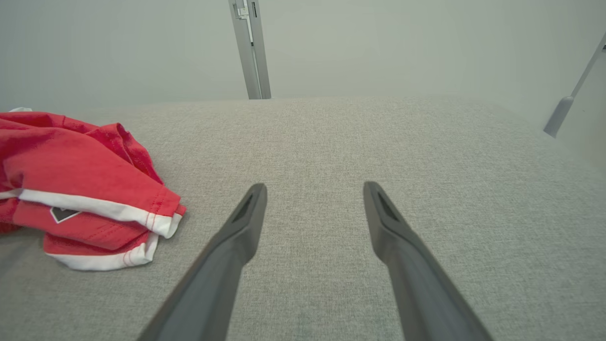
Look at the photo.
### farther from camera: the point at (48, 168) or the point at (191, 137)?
The point at (191, 137).

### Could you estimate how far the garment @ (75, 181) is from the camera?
187 mm.

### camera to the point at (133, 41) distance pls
682 mm.

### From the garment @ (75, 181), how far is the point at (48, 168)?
26 mm.

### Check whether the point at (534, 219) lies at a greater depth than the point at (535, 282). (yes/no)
Yes.

